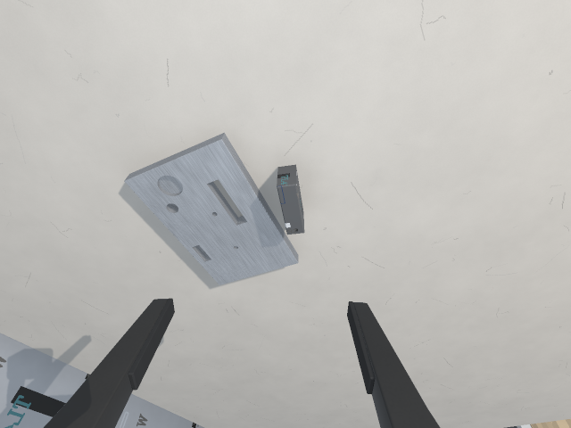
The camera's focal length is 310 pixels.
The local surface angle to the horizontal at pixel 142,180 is 1 deg.
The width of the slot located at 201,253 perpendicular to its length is 0.3 in.
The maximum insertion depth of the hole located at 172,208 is 0.4 in.
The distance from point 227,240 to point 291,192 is 3.7 in.
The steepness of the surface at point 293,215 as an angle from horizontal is 0 deg.
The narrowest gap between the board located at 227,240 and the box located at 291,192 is 0.5 in.
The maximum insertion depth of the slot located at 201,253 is 0.3 in.
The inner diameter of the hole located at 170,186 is 0.8 in.
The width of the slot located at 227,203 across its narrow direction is 0.4 in.
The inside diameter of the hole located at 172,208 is 0.4 in.
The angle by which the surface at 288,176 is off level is 90 deg.
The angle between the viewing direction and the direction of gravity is 40 deg.
